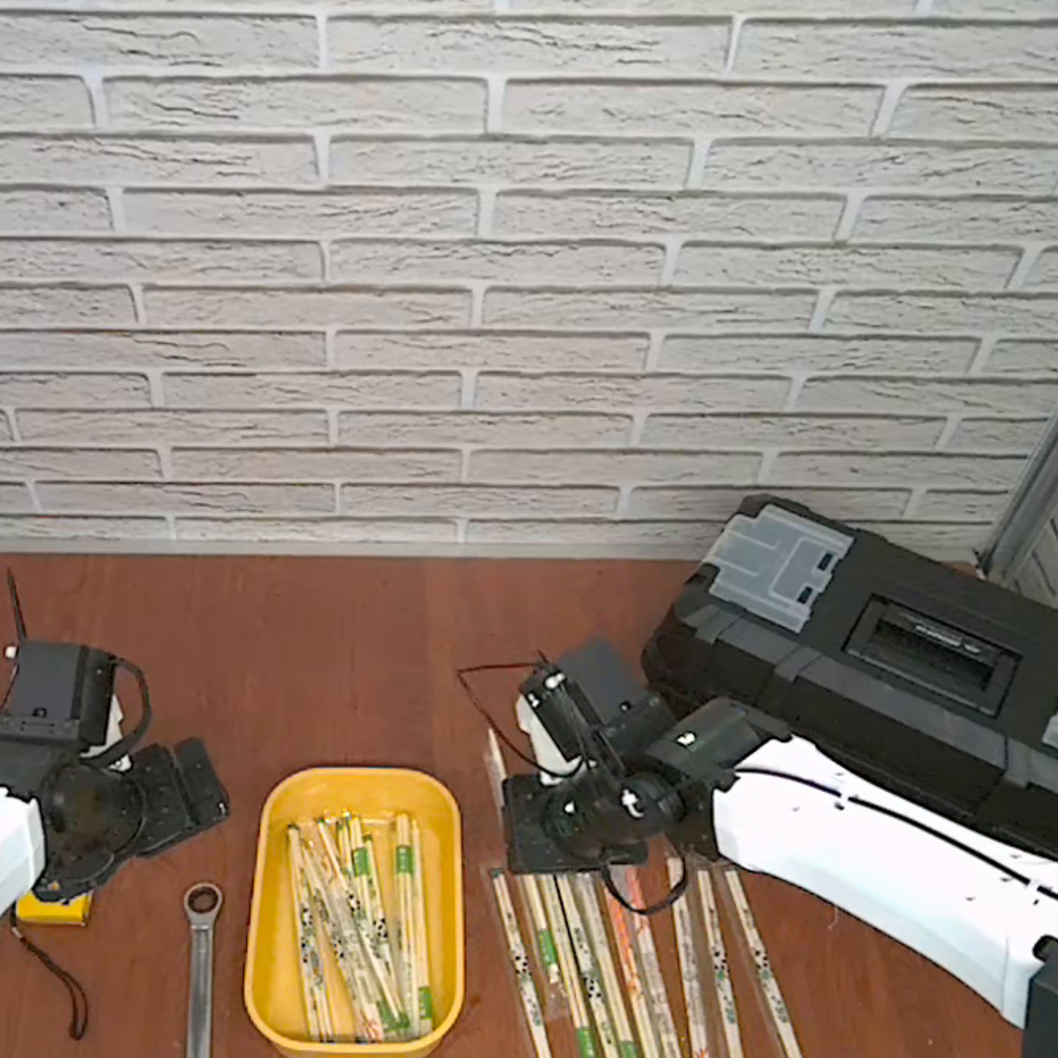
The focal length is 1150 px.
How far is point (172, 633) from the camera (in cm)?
117.1
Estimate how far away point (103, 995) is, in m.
0.923
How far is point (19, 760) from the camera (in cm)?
63.6
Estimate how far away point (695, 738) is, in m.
0.639
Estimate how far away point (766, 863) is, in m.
0.601
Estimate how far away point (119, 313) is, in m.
1.052
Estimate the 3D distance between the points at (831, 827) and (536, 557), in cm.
71.1
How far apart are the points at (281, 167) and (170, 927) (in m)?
0.637
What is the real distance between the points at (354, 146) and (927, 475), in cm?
67.9
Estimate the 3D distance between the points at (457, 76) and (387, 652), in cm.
52.2
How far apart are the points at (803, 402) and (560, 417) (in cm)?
23.7
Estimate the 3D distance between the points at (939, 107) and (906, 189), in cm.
7.0
